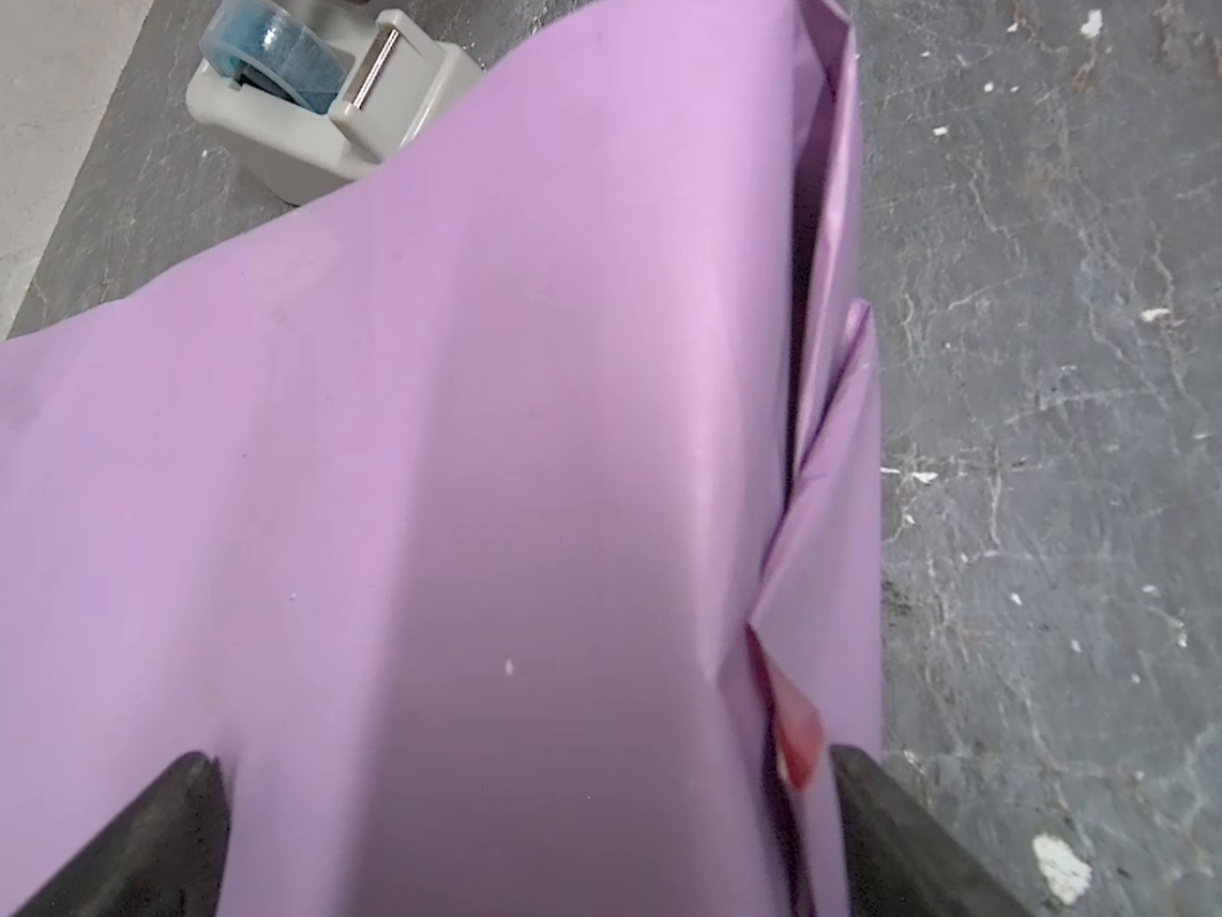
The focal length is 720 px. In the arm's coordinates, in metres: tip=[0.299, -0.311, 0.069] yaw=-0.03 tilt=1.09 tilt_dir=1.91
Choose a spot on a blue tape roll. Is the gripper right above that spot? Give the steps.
Blue tape roll: at (260, 49)
Going straight down, the gripper lands at: (515, 811)
Gap right in the picture ≈ -0.095 m
Gap up in the picture ≈ 0.204 m
Picture right, in the arm's axes = (cos(yaw), sin(yaw)) = (cos(-0.03), sin(-0.03)) = (1.000, -0.030)
Picture up, in the arm's axes = (-sin(yaw), cos(yaw)) = (0.030, 1.000)
Move = gap right * picture right + gap up * picture up = -0.095 * (1.000, -0.030) + 0.204 * (0.030, 1.000) = (-0.089, 0.207) m
Goal = tip + move = (0.299, -0.311) + (-0.089, 0.207) = (0.210, -0.104) m
Length of the move = sqrt((-0.089)^2 + 0.207^2) = 0.225 m
Lined up (within 0.02 m)? 0.225 >= 0.02, so no
